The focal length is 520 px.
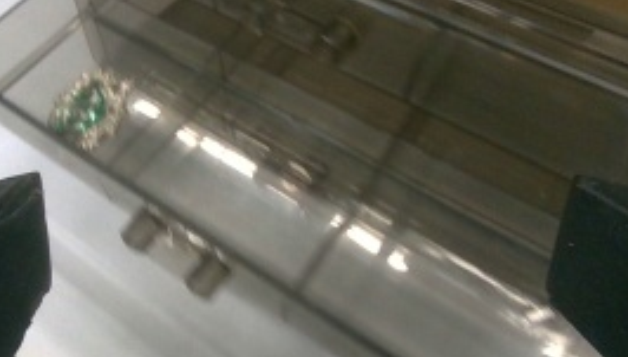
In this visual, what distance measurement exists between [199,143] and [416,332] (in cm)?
11.9

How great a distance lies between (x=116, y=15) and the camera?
0.675 ft

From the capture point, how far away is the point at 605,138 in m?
0.133

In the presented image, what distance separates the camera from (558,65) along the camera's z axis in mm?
126

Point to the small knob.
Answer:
(175, 249)

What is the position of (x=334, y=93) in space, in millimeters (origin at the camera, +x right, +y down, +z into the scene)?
(6, -28, 171)

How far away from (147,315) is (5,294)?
124 millimetres

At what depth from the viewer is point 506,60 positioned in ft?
0.427

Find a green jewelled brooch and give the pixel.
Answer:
(88, 105)

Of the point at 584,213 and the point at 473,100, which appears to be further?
the point at 473,100

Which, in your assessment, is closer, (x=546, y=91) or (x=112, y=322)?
(x=546, y=91)

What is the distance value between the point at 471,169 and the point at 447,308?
0.063 meters

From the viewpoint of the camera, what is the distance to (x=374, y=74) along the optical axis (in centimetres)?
15.5

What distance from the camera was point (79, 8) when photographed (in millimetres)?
206

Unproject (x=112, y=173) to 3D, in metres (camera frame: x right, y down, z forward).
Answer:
(-0.060, -0.001, 0.146)

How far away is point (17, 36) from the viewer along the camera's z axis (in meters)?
0.185

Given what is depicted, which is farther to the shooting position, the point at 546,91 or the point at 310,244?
the point at 310,244

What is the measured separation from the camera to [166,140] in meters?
0.228
